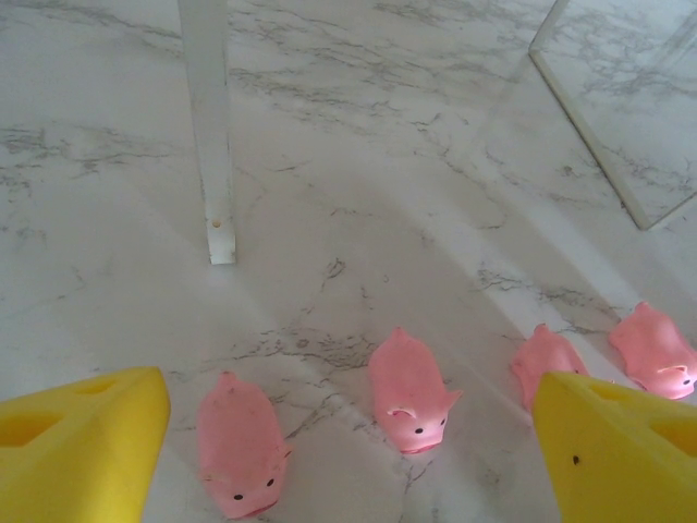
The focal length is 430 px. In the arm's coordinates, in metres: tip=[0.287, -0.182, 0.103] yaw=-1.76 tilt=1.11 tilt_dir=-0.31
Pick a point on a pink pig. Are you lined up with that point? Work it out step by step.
Pink pig: at (243, 449)
Going straight down, the gripper lands at: (297, 457)
Error right in the image ~ -0.022 m
Error up in the image ~ -0.002 m
Image right, in the arm's axes = (cos(yaw), sin(yaw)) = (cos(-1.76), sin(-1.76)) = (-0.188, -0.982)
Image up, in the arm's axes = (-sin(yaw), cos(yaw)) = (0.982, -0.188)
Move = error right * image right + error up * image up = -0.022 * (-0.188, -0.982) + (-0.002) * (0.982, -0.188) = (0.002, 0.022) m
Target = tip + move = (0.287, -0.182) + (0.002, 0.022) = (0.289, -0.160) m
Distance to move = sqrt(0.002**2 + 0.022**2) = 0.022 m
Lined up (within 0.02 m)? 0.022 >= 0.02, so no
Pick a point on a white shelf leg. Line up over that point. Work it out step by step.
White shelf leg: at (204, 16)
Going straight down, the gripper lands at: (297, 457)
Error right in the image ~ -0.047 m
Error up in the image ~ 0.085 m
Image right, in the arm's axes = (cos(yaw), sin(yaw)) = (cos(-1.76), sin(-1.76)) = (-0.188, -0.982)
Image up, in the arm's axes = (-sin(yaw), cos(yaw)) = (0.982, -0.188)
Move = error right * image right + error up * image up = -0.047 * (-0.188, -0.982) + 0.085 * (0.982, -0.188) = (0.092, 0.030) m
Target = tip + move = (0.287, -0.182) + (0.092, 0.030) = (0.379, -0.152) m
Distance to move = sqrt(0.092**2 + 0.030**2) = 0.097 m
Lined up before moving (within 0.02 m)? 0.097 >= 0.02, so no
